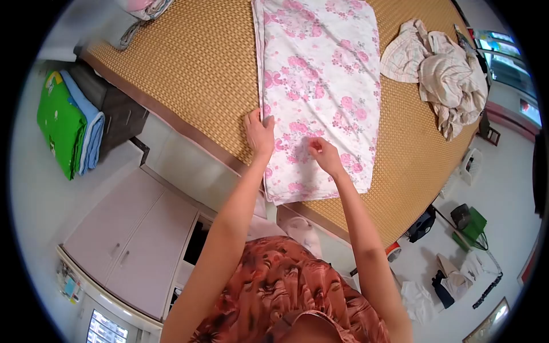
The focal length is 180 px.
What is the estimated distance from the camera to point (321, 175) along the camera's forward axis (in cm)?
59.1

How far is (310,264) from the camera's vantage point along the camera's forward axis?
0.314 m

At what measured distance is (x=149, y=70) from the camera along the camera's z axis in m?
0.384

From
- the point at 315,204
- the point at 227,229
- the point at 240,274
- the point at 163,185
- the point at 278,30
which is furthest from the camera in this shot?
the point at 163,185

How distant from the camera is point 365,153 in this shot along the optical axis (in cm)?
57.3

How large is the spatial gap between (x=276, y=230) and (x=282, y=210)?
0.716 ft

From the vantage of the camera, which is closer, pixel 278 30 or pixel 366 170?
pixel 278 30

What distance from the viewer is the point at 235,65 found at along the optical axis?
43.6cm

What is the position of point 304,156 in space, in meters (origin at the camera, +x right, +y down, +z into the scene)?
(0.080, -0.054, 0.564)

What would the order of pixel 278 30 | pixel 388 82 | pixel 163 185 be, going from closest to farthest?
pixel 278 30, pixel 388 82, pixel 163 185

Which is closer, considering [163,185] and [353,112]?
[353,112]

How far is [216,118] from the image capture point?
500 mm

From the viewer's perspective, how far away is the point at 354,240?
1.171ft

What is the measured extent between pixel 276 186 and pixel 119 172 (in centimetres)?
104.0

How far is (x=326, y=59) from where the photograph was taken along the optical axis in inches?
16.66

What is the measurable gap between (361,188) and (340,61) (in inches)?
17.77

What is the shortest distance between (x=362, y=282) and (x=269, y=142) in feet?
1.294

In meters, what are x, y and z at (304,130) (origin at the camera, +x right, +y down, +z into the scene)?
(0.077, -0.132, 0.529)

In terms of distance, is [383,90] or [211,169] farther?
[211,169]

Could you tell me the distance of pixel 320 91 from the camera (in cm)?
46.7

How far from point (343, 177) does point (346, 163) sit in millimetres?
202

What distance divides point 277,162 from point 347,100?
299 millimetres

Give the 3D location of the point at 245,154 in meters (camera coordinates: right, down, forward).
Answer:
(-0.109, -0.060, 0.560)
